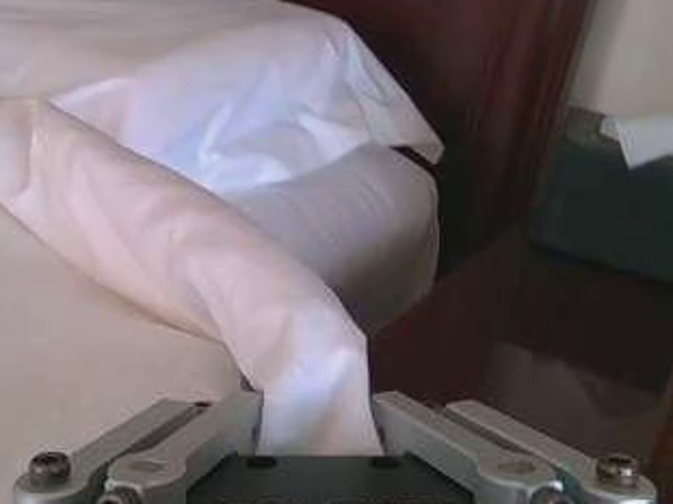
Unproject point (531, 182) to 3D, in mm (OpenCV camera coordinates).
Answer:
(193, -70, 862)

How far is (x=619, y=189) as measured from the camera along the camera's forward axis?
1.894 ft

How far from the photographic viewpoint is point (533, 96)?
2.693ft

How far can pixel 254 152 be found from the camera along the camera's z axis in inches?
25.78

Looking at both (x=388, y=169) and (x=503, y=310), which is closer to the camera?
(x=503, y=310)

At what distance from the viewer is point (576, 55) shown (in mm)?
823

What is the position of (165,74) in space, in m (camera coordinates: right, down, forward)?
(-0.119, -0.124, 0.577)

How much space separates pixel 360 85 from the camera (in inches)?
31.42

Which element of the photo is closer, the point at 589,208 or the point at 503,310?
the point at 503,310

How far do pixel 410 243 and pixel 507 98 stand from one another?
0.186 meters

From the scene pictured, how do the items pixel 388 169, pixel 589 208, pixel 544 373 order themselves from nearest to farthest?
pixel 544 373, pixel 589 208, pixel 388 169

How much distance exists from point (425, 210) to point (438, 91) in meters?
0.166

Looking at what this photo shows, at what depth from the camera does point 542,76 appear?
2.664ft

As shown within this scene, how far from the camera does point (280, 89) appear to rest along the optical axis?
2.260 ft

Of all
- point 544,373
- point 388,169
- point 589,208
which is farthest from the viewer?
point 388,169

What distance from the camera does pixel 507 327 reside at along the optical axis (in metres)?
0.511

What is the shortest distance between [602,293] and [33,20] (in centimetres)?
45.7

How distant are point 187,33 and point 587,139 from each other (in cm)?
30.8

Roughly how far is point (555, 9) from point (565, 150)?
248mm

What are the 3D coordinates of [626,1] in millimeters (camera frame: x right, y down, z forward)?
(271, -236, 802)

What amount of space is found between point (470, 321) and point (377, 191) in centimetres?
24.4

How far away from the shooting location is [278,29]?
706 millimetres
